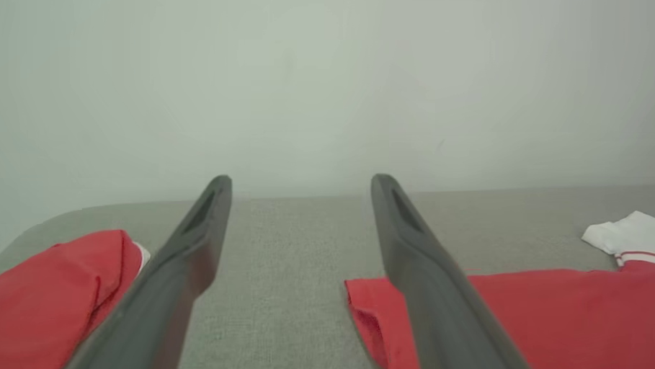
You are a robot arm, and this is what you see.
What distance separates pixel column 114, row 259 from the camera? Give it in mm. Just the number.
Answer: 277
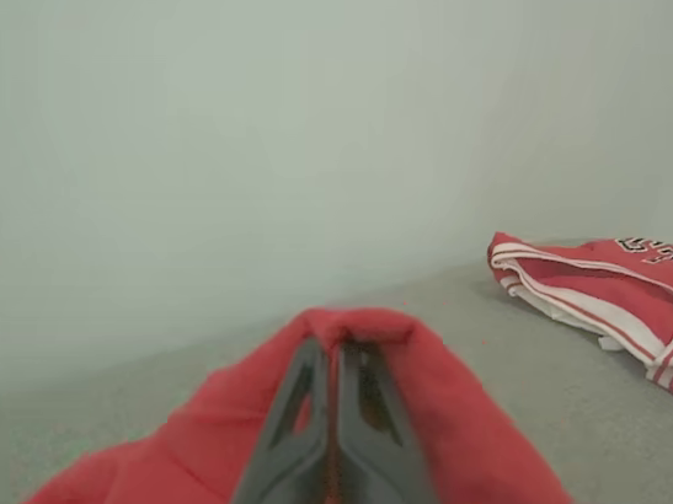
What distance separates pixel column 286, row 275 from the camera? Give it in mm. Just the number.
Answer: 582
